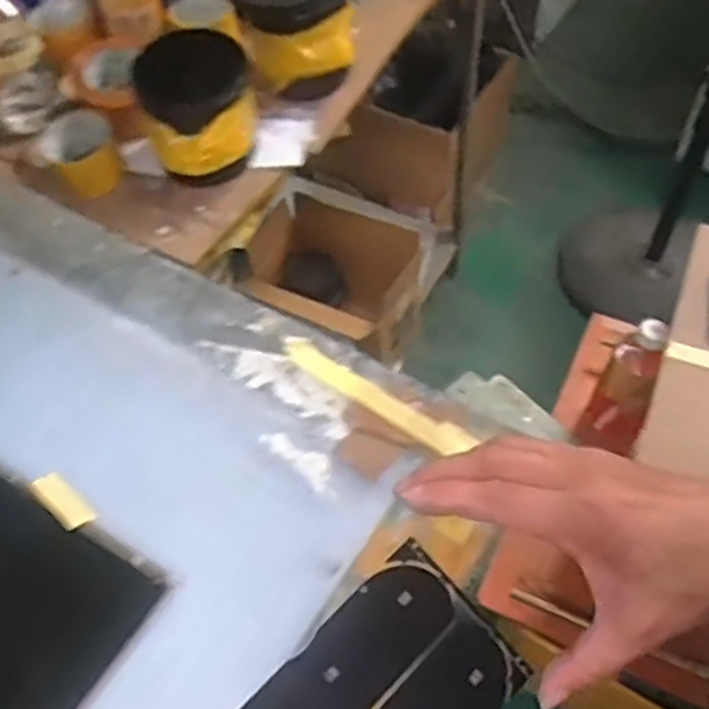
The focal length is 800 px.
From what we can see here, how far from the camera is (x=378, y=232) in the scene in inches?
56.52

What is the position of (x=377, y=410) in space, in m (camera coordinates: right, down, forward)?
(0.019, 0.047, 0.665)

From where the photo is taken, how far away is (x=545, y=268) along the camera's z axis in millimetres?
1847

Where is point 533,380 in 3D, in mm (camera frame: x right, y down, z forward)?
(404, 60, 1828)

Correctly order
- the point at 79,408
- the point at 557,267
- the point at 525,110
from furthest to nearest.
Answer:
1. the point at 525,110
2. the point at 557,267
3. the point at 79,408

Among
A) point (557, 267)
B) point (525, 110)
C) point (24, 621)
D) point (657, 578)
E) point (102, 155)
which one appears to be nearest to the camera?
point (657, 578)

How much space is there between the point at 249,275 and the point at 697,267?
782 millimetres

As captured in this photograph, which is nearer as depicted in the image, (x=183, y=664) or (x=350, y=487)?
(x=183, y=664)

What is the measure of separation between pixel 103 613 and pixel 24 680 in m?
0.124

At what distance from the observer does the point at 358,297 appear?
60.52 inches

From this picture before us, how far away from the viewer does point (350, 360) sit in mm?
704

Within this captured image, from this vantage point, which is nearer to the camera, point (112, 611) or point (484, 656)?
point (484, 656)

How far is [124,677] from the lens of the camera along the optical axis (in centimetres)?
54.4

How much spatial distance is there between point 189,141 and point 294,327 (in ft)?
0.768

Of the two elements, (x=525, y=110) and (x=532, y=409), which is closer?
(x=532, y=409)

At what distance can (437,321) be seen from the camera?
1802 millimetres

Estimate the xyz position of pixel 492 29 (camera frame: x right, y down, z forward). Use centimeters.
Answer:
(35.2, -83.0, 209.3)

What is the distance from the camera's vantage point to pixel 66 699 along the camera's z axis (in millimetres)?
1010

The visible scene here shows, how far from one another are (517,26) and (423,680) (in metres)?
2.067

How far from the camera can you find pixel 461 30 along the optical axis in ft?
4.901

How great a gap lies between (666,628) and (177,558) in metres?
0.370

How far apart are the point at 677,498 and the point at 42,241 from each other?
0.671 m

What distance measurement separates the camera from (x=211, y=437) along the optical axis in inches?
26.17
